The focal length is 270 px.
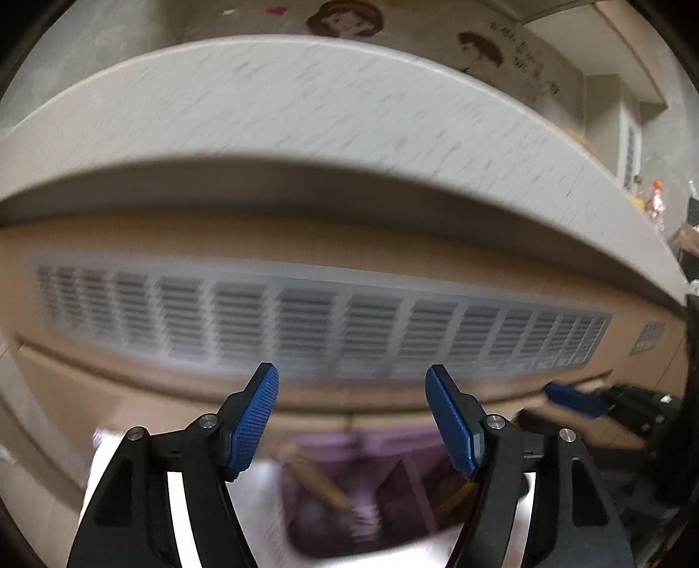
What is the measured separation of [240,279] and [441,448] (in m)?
0.189

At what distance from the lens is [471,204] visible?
0.123 meters

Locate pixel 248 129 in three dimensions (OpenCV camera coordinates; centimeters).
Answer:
(-3.6, -5.8, 7.6)

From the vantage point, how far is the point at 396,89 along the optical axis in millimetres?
75

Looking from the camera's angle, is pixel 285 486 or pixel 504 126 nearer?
pixel 504 126

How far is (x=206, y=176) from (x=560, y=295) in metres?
0.240

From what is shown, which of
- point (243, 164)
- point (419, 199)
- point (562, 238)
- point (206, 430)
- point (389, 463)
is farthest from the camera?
point (389, 463)

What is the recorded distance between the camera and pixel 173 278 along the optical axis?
121mm

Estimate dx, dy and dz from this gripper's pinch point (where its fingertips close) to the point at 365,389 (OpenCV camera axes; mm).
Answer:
(10, 28, 41)

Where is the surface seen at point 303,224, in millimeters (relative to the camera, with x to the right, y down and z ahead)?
(-21, -32, 119)

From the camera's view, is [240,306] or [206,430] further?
[240,306]

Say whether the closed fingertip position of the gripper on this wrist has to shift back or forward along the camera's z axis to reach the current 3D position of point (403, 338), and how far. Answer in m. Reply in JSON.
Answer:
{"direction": "forward", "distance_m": 0.025}

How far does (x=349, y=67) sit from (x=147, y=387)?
23.7cm

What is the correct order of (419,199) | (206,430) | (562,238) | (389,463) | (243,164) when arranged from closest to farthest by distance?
(206,430) → (243,164) → (419,199) → (562,238) → (389,463)

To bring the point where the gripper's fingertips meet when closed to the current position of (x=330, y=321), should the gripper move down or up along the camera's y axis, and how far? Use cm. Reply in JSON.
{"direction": "up", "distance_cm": 2.1}

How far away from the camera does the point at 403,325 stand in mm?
151

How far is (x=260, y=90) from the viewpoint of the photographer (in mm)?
69

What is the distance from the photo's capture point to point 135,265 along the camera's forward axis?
11.3cm

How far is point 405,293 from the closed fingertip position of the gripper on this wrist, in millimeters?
48

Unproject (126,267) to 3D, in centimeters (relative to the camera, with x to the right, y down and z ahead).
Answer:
(-12.6, -1.6, 11.2)

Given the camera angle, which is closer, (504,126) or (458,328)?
(504,126)

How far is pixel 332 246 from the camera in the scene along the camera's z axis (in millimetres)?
126

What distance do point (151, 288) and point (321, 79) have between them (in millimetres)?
133

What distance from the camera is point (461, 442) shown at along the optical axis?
7.1 centimetres

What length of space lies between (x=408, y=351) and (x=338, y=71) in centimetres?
15.0

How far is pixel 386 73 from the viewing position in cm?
7.1

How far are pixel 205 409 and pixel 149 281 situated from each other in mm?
120
